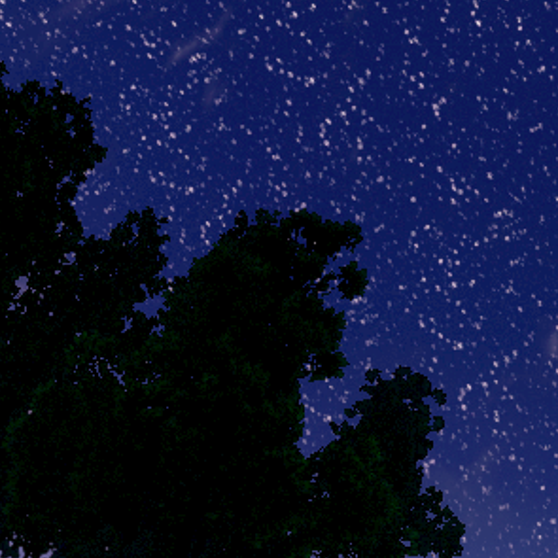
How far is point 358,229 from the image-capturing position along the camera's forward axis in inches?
762

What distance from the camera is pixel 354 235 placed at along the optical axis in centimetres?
1943

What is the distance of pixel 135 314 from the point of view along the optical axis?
56771 millimetres

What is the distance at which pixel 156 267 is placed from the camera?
59.7 metres
